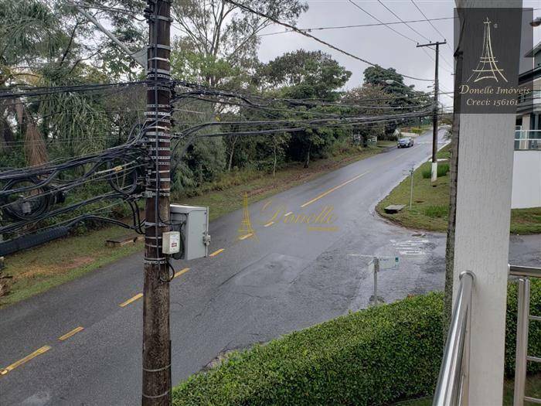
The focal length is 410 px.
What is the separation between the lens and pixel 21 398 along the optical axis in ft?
21.5

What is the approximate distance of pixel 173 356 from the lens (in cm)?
757

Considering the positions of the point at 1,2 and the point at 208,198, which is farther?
the point at 208,198

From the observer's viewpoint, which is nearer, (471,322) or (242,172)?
(471,322)

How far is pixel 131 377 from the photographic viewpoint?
6980mm

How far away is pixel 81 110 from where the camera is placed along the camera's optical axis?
12938mm

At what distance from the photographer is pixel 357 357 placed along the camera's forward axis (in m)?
5.52

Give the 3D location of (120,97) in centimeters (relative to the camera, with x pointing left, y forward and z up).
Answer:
(510, 1390, 359)

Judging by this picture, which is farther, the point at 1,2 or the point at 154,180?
the point at 1,2

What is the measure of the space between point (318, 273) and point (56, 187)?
808 centimetres

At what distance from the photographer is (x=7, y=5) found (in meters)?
12.0

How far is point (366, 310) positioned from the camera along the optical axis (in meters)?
6.96

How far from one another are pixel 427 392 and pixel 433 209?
12.5 m

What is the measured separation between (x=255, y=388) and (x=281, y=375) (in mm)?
389

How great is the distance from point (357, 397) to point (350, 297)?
4.43m

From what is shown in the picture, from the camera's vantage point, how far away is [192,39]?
26.5 meters

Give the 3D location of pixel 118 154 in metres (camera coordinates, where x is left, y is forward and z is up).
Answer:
(1.85, 4.98, 0.59)

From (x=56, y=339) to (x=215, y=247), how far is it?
623cm

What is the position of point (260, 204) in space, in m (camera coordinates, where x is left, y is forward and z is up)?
(0.52, 20.23, -0.08)

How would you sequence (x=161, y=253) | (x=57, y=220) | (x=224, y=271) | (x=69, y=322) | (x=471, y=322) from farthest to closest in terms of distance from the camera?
(x=57, y=220) → (x=224, y=271) → (x=69, y=322) → (x=161, y=253) → (x=471, y=322)

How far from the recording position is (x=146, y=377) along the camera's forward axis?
180 inches

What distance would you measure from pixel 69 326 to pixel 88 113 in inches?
279

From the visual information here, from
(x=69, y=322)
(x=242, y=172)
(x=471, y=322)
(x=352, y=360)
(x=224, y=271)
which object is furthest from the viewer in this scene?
(x=242, y=172)
